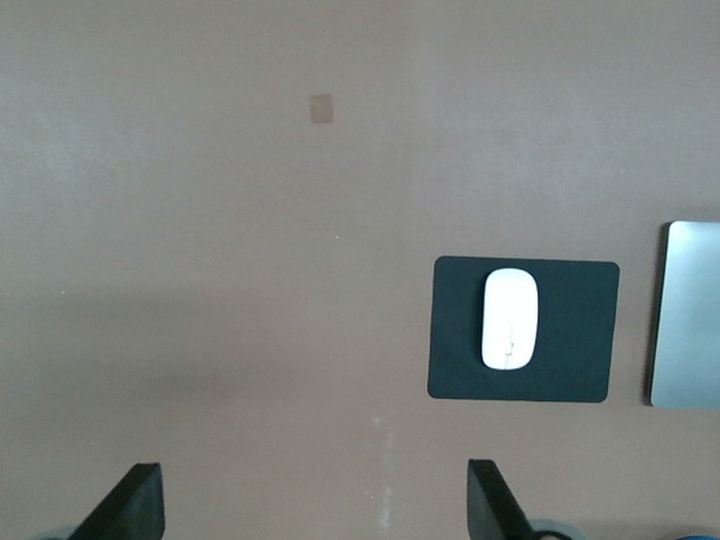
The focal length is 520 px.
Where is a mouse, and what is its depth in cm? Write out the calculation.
Location: (510, 310)
Opposite edges: (508, 369), (512, 267)
Apparent size = sqrt((512 - 508)**2 + (369 - 267)**2) = 102 px
Physical size ~ 11.3 cm
Distance = focal length * physical size / apparent size = 520 * 11.3 / 102 = 57.6 cm
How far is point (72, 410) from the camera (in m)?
0.583
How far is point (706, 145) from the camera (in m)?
0.552
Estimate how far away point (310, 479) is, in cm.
59.5
